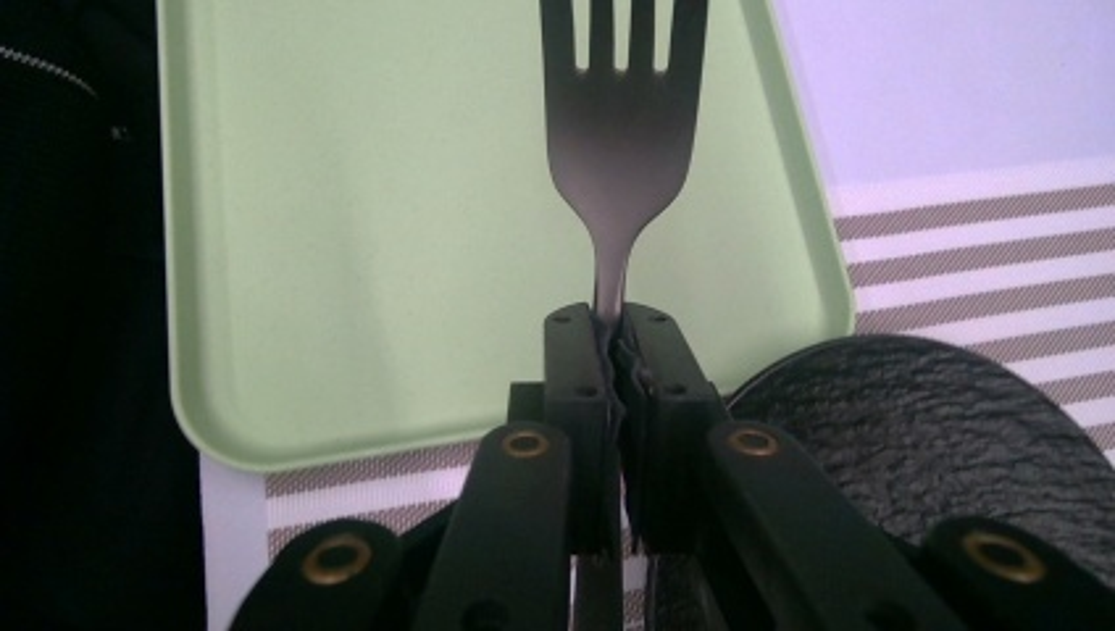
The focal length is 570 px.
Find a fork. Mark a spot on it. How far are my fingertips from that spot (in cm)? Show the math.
Where the fingertips would meet: at (601, 348), depth ≈ 11.2 cm
Fork: at (621, 111), depth ≈ 10.0 cm
Forward = object depth − fingertip depth = 10.0 − 11.2 = -1.2 cm
Right of the fingertips ≈ 0.3 cm
Down from the fingertips ≈ -4.2 cm
Distance = √(forward² + right² + down²) = √((-1.2)² + 0.3² + (-4.2)²) = 4.4 cm
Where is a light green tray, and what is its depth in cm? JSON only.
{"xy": [377, 237], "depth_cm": 23.3}
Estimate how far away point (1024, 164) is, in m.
0.285
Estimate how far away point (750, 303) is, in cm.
24.9
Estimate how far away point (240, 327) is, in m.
0.217
